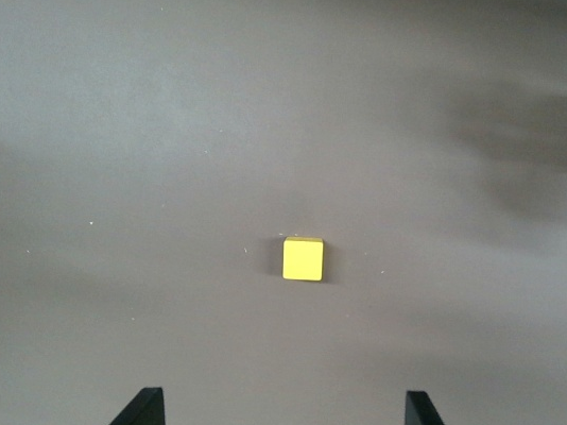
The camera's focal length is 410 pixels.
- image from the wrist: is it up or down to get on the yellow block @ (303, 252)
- Up.
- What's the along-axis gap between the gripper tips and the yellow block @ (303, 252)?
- 36.6 cm.
